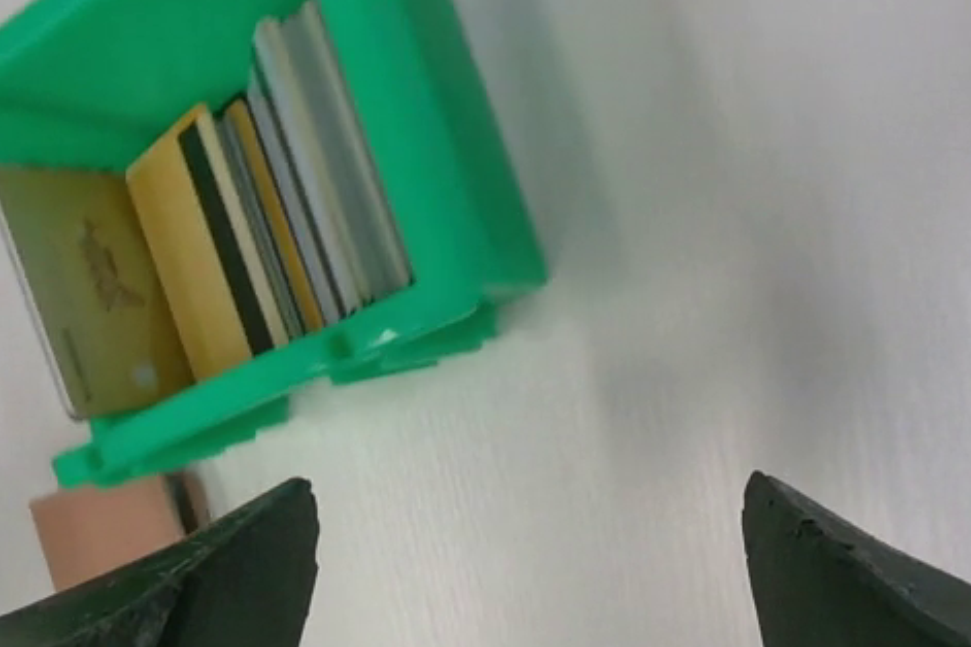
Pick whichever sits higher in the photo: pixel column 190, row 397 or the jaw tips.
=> In the photo, pixel column 190, row 397 appears higher than the jaw tips.
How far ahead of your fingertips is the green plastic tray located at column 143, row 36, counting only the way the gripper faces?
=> I'd say 135 millimeters.
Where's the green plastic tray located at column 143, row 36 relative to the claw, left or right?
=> Pretty sure it's left.
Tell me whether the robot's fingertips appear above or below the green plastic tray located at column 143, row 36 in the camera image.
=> The robot's fingertips appear below the green plastic tray located at column 143, row 36 in the camera image.
